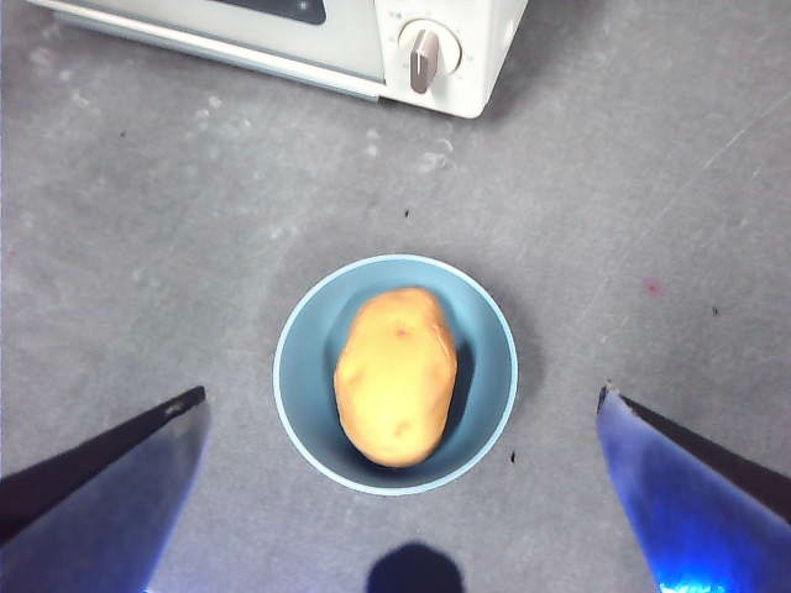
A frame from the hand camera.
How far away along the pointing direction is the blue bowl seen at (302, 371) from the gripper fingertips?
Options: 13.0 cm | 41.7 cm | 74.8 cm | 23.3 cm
13.0 cm
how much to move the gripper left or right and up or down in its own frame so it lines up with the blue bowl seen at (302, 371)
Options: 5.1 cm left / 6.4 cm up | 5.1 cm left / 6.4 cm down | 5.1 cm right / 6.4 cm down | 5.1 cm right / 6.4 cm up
5.1 cm left / 6.4 cm down
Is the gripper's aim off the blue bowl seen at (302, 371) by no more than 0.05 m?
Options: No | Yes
No
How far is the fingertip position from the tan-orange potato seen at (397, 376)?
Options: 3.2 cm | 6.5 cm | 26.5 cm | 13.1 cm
13.1 cm
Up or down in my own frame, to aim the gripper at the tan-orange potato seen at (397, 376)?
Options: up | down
down
